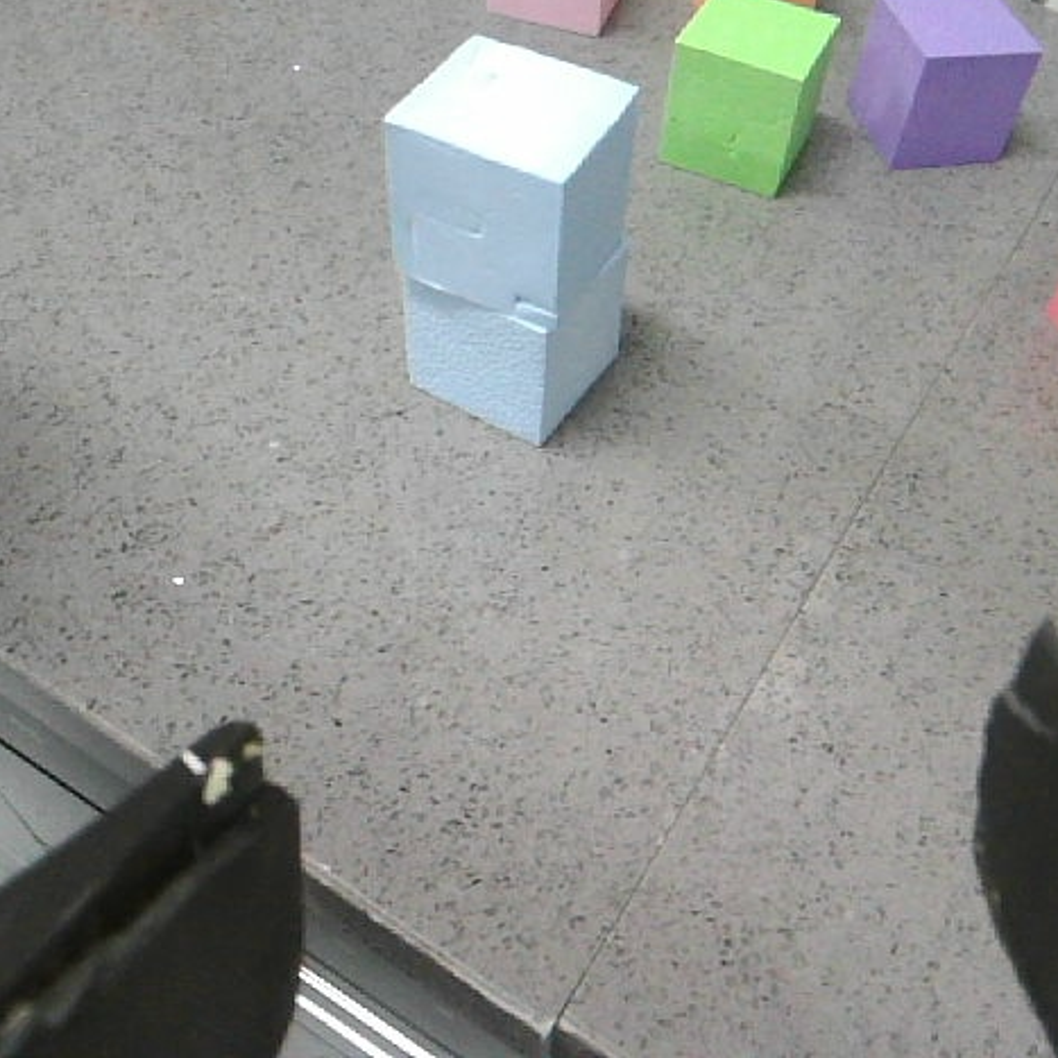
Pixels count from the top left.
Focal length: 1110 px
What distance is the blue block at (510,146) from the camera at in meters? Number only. 0.336
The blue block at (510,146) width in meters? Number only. 0.081
